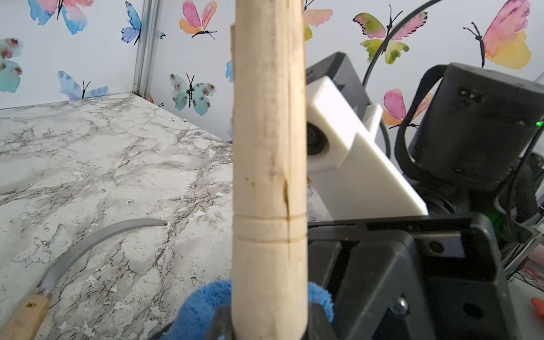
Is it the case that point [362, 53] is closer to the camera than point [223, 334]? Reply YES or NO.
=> NO
